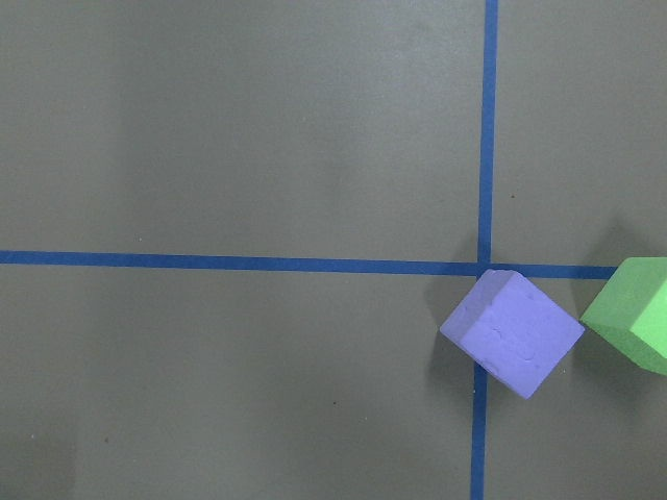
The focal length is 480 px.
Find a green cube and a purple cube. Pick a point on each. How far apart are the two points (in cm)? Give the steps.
Green cube: at (628, 311), depth ~ 32.0 cm
Purple cube: at (505, 323), depth ~ 30.7 cm
Offset across the image ~ 8.7 cm
Depth offset = 32.0 - 30.7 = 1.3 cm
Total distance = sqrt(offset across the image**2 + depth offset**2) = sqrt(8.7**2 + 1.3**2) = 8.8 cm
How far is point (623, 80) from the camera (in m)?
0.37
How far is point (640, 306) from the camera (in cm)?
31.3
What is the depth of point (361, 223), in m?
0.37
